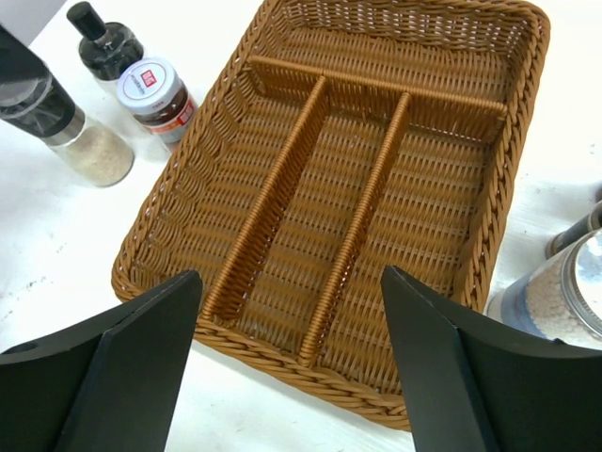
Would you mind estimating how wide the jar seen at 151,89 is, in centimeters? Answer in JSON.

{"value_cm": 8}

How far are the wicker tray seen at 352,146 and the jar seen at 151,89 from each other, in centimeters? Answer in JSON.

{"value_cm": 20}

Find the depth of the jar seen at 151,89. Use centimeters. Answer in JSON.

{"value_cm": 35}

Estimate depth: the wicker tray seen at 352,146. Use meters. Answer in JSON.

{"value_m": 0.38}

